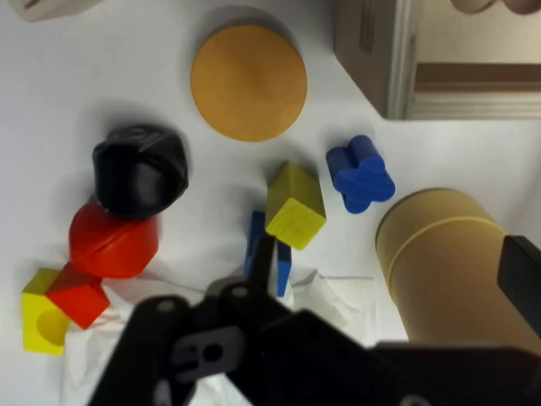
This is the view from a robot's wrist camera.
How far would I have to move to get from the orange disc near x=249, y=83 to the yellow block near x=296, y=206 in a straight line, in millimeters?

around 80 mm

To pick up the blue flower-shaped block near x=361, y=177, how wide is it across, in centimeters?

around 3.6 cm

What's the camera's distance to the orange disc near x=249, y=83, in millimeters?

around 250 mm

